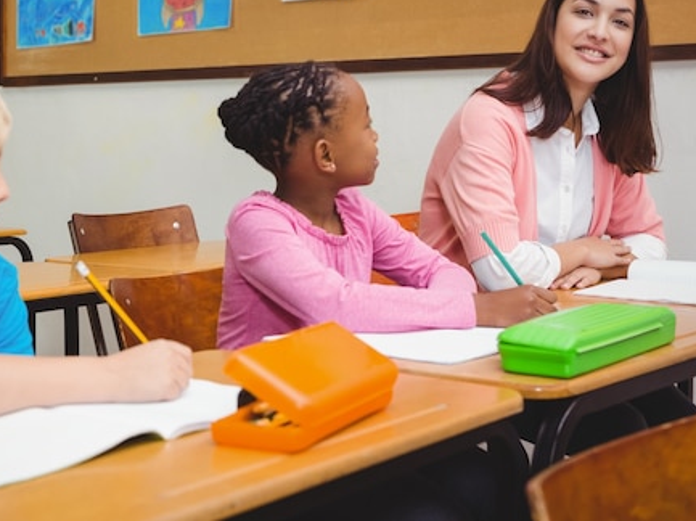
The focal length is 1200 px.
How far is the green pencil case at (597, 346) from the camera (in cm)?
139.8
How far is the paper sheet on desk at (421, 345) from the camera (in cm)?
153.8
